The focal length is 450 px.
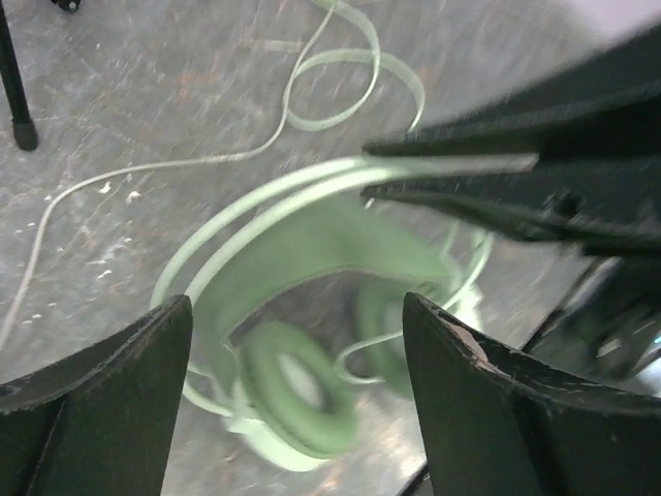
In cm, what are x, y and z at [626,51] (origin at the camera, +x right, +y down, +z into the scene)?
(8.3, -5.5, 13.0)

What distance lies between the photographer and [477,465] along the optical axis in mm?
88

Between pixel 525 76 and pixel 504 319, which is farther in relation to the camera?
pixel 525 76

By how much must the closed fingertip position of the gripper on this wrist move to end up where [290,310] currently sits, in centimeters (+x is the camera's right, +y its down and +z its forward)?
(-2.3, 3.4, 22.9)

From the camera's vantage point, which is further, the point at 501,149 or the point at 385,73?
the point at 385,73

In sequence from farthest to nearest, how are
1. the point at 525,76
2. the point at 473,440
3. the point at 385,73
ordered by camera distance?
the point at 525,76 → the point at 385,73 → the point at 473,440

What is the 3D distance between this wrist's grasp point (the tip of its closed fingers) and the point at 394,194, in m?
0.06

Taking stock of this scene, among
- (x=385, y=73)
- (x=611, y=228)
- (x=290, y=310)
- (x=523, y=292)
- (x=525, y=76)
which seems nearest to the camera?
(x=611, y=228)

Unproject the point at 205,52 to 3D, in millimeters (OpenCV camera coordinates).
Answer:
(-128, -199, 445)

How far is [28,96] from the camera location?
38.6 cm

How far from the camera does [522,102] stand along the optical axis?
0.495ft

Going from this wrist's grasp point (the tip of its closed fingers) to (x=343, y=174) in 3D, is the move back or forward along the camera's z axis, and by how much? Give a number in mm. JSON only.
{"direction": "forward", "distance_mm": 27}

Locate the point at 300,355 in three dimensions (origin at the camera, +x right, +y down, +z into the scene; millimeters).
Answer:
(-21, 73, 301)

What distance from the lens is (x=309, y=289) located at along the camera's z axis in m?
0.39

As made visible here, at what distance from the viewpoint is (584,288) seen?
45.1cm

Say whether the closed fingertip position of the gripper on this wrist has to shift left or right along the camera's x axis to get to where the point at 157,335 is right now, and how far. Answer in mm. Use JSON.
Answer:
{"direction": "left", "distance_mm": 33}

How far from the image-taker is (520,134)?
156mm

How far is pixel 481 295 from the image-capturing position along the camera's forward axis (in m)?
0.42

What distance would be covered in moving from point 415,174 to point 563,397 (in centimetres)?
11.8

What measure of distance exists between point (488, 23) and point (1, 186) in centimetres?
55.3

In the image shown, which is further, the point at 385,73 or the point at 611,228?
the point at 385,73

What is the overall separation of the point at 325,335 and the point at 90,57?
345mm

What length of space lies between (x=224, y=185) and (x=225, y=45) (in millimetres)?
160

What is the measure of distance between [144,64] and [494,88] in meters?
0.38

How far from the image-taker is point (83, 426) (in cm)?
7.3

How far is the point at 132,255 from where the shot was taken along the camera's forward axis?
1.186 ft

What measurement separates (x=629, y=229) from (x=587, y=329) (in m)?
0.35
